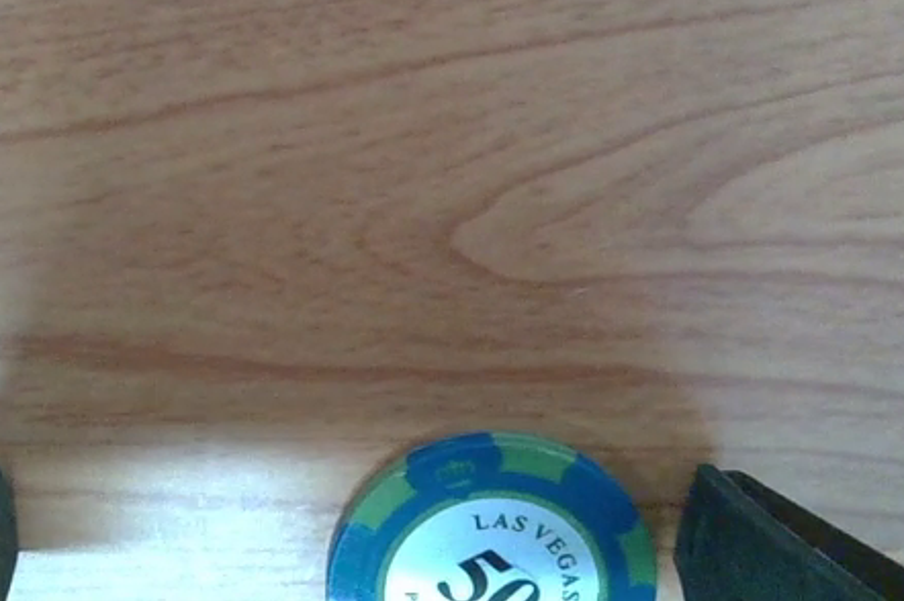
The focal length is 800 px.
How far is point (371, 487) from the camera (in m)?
0.095
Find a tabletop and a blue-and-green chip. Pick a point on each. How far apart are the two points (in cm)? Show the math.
Tabletop: at (299, 50), depth ≈ 8.5 cm
Blue-and-green chip: at (491, 585), depth ≈ 9.6 cm
Offset in the image plane ≈ 6.6 cm
Depth offset = 9.6 - 8.5 = 1.1 cm
Straight-line distance = sqrt(offset in the image plane^2 + depth offset^2) = sqrt(6.6^2 + 1.1^2) = 6.7 cm
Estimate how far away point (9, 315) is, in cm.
9.2
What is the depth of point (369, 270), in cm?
9.1
